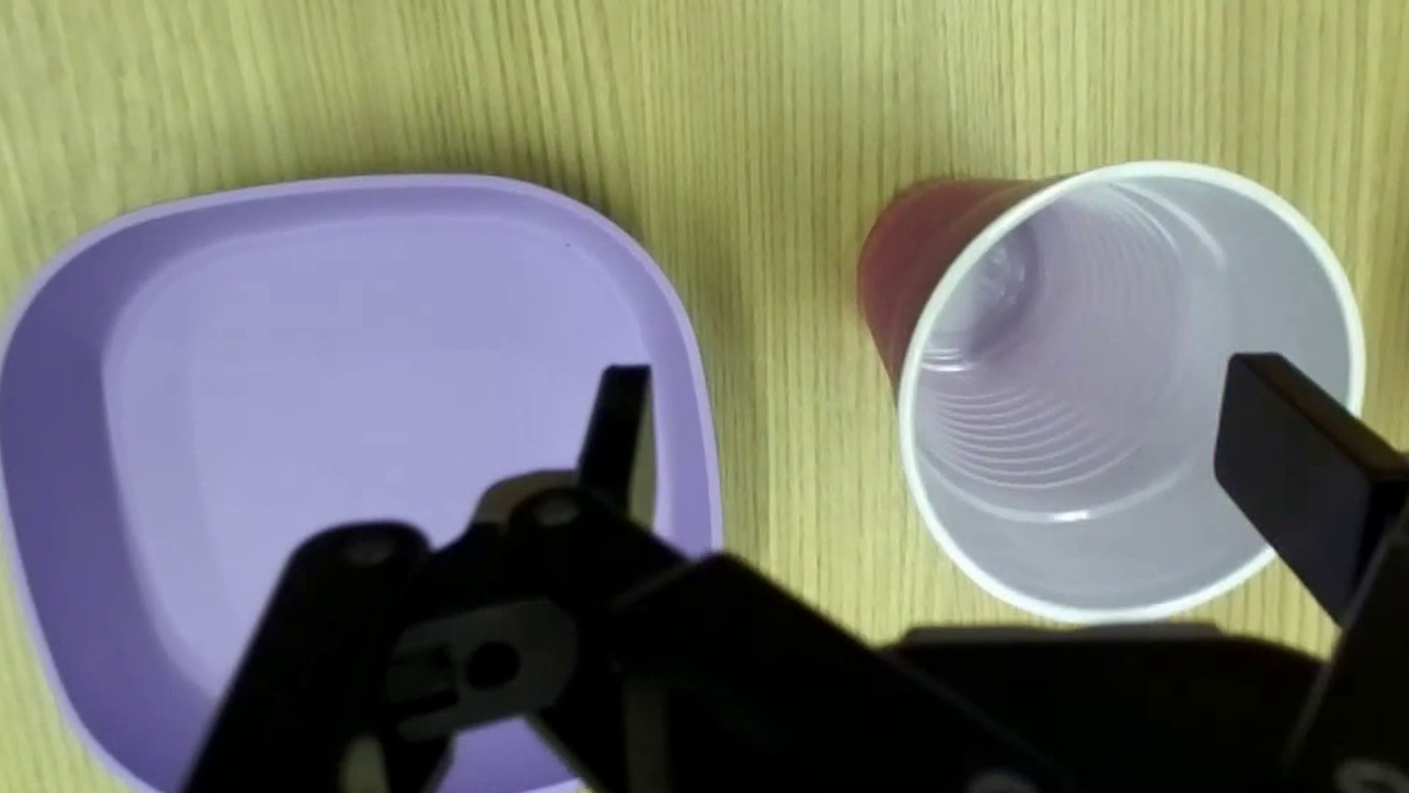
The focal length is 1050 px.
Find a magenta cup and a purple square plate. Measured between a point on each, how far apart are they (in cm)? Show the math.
Magenta cup: at (1067, 294), depth ≈ 29.2 cm
Purple square plate: at (299, 355), depth ≈ 29.8 cm
Difference in the image plane ≈ 21.7 cm
Depth difference = 29.8 - 29.2 = 0.6 cm
Distance = sqrt(difference in the image plane^2 + depth difference^2) = sqrt(21.7^2 + 0.6^2) = 21.7 cm
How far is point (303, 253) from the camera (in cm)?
29.2
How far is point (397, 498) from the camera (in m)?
0.310
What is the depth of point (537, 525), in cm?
11.1
